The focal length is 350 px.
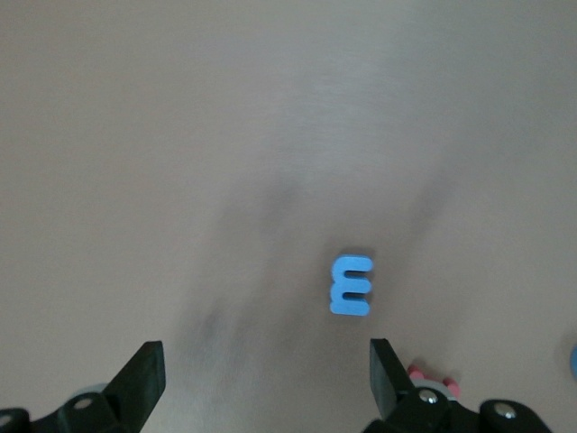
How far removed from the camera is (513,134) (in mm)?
209

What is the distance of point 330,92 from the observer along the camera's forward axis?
0.217 m

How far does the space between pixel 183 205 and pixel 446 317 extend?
0.607 ft

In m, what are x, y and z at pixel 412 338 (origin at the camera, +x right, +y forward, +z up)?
(0.078, 0.223, -0.078)

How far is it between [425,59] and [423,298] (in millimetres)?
147

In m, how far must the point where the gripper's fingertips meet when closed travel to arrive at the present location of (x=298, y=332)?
0.070

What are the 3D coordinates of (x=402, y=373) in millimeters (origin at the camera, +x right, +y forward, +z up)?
(38, 118, -53)

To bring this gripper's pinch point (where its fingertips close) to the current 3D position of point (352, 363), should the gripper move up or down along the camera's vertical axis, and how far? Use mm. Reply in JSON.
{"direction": "down", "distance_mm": 35}

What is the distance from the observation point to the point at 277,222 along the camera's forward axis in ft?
0.741

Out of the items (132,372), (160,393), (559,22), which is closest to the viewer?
(132,372)

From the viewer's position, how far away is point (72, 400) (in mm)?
103

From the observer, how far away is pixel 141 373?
0.412ft

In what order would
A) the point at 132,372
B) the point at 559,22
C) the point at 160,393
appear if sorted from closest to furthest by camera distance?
the point at 132,372
the point at 160,393
the point at 559,22

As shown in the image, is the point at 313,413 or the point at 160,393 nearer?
the point at 160,393

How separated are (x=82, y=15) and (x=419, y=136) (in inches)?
9.14

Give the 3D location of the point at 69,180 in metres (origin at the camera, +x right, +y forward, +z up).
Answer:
(-0.151, 0.236, 0.025)

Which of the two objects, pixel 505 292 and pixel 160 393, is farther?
pixel 505 292

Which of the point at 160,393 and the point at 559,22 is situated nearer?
the point at 160,393

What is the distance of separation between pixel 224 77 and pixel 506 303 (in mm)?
228

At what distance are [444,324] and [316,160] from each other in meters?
0.132

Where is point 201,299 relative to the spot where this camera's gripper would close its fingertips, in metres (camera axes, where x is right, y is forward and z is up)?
(-0.049, 0.070, 0.005)

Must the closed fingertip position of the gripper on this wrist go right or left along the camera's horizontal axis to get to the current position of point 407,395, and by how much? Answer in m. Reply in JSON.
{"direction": "right", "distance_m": 0.047}

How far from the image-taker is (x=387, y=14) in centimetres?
21.1

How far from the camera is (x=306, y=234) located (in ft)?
0.737

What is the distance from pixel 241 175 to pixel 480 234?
0.509 feet

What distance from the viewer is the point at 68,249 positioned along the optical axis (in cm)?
24.0

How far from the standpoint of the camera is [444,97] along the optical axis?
0.211 meters
